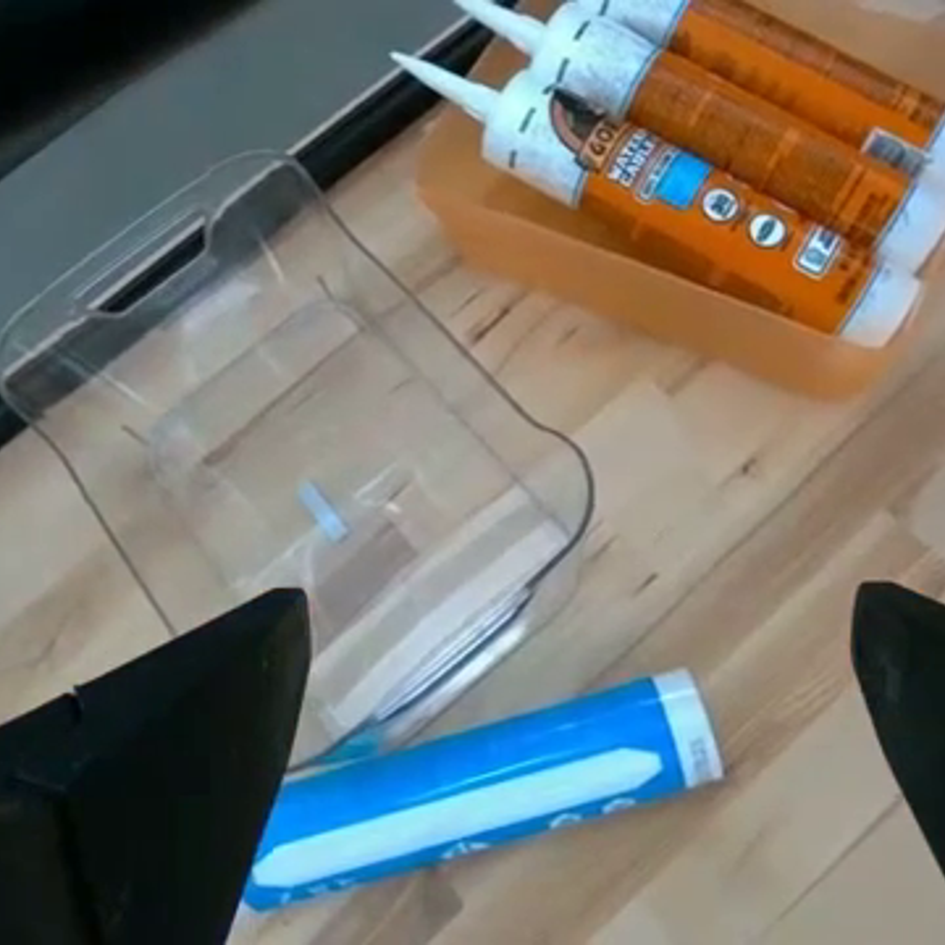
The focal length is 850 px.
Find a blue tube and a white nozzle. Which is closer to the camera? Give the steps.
Blue tube: at (605, 752), depth ≈ 33.7 cm
White nozzle: at (471, 95), depth ≈ 43.8 cm
Compare the depths: 33.7 < 43.8
Answer: blue tube
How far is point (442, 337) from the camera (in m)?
0.474
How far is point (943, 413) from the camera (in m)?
0.416
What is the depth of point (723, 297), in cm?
38.2
